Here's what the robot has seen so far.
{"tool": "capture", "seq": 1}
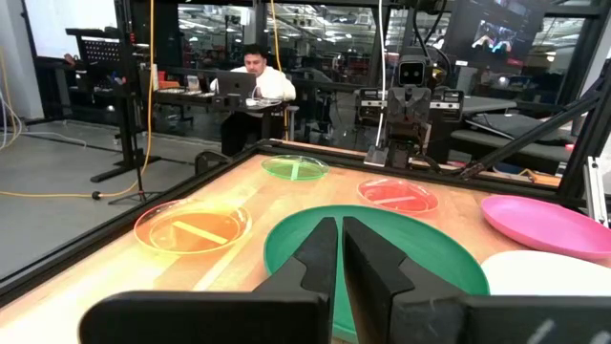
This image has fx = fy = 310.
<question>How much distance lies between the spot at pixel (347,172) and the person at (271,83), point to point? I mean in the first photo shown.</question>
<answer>approximately 6.4 ft</answer>
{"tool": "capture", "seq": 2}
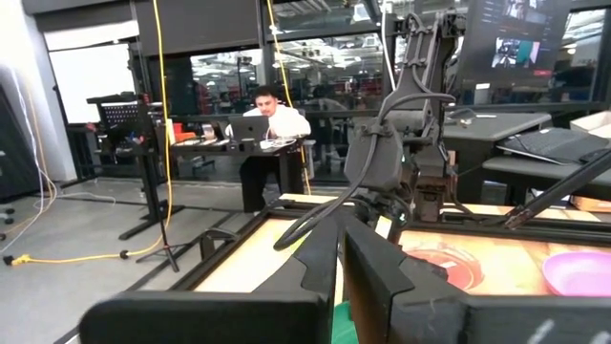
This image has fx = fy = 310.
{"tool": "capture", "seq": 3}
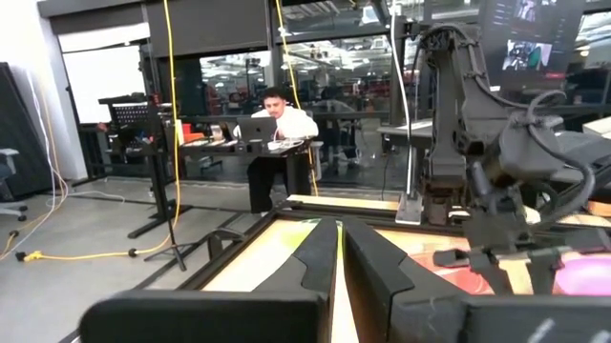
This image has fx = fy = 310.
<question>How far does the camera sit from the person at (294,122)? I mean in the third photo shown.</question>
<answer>approximately 8.3 ft</answer>
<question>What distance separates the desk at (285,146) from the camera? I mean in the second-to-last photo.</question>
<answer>approximately 7.3 ft</answer>
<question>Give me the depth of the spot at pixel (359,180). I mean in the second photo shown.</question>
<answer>approximately 1.1 ft</answer>
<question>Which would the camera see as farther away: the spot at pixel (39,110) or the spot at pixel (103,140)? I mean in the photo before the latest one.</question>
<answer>the spot at pixel (39,110)</answer>
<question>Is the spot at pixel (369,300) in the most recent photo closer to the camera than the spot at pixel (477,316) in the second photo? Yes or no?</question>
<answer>no</answer>
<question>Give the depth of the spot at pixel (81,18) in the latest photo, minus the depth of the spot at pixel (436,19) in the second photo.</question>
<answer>10.6 ft</answer>
